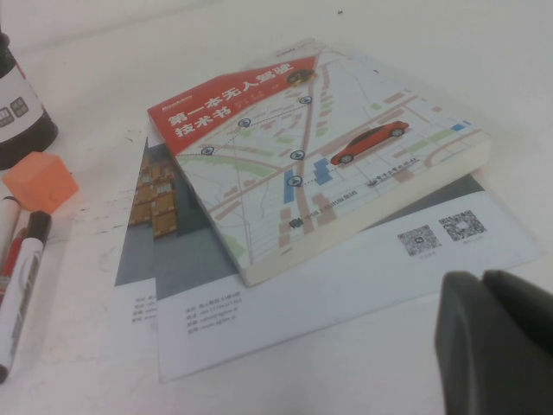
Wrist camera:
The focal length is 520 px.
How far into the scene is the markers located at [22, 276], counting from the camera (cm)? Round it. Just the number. 37
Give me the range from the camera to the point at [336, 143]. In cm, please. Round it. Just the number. 39
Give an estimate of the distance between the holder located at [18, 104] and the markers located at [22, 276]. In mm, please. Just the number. 232
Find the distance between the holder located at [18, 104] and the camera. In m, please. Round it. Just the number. 0.52
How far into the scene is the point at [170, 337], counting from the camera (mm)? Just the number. 303
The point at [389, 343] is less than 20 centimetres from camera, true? no
